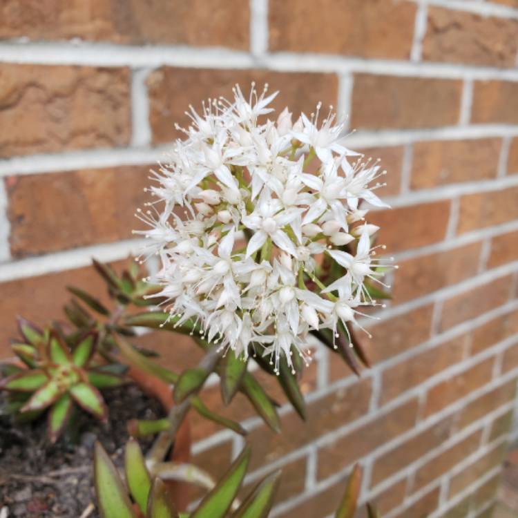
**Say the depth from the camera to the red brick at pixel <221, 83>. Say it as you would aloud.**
Thirty-one inches.

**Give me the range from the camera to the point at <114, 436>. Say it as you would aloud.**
Twenty-seven inches.

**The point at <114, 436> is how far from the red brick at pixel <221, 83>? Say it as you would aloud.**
Fourteen inches.

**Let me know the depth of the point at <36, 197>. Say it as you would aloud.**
Twenty-eight inches.

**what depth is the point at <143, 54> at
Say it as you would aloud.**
Twenty-nine inches.

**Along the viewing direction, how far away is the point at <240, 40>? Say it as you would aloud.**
Thirty-one inches.

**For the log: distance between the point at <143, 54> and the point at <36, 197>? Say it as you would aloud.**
Six inches.

